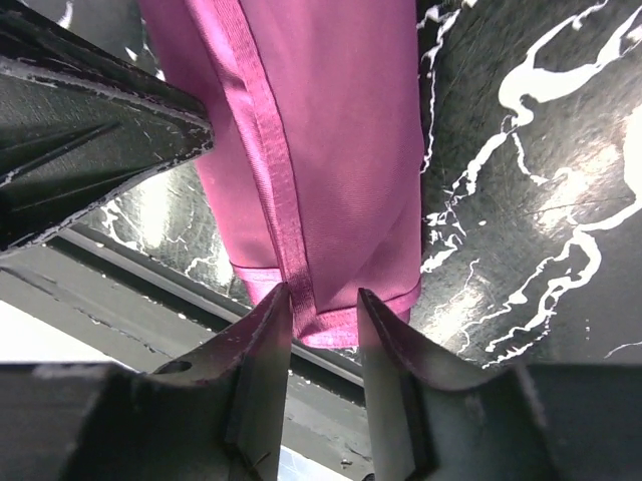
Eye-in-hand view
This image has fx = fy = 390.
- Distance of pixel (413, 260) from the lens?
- 158 mm.
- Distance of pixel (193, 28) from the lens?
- 134 mm.
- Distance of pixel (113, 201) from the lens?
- 225 mm.
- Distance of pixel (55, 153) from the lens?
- 115 mm.
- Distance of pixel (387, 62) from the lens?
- 116 mm.
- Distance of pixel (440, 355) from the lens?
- 83 mm.
